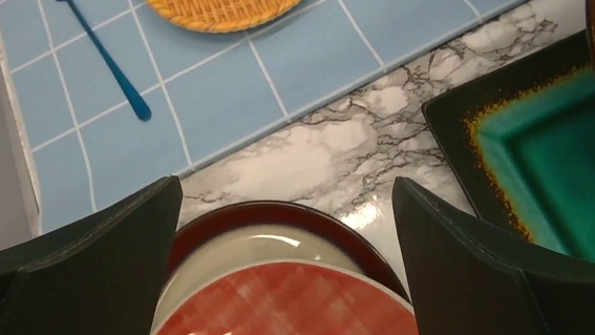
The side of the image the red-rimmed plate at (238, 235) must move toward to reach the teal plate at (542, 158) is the right.
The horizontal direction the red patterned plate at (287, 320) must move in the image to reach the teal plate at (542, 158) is right.
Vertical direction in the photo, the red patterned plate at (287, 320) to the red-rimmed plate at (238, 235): up.
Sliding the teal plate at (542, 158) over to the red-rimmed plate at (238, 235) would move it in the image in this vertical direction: down.
